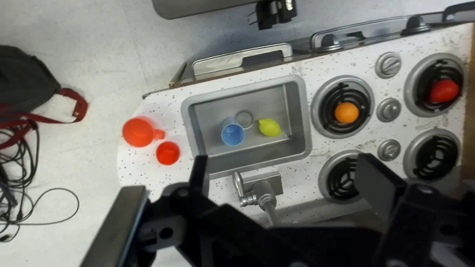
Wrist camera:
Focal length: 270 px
Comparing the orange ball and the yellow lemon, the smaller distance from the camera belongs to the orange ball.
Width-wise, the yellow lemon comes in at 4.6 cm.
In camera coordinates, the grey sink has a depth of 55.1 cm.
The orange ball measures 4.4 cm across.
From the image, the width of the narrower orange-red cup is estimated at 4.8 cm.
The narrower orange-red cup has a depth from the camera of 52.7 cm.
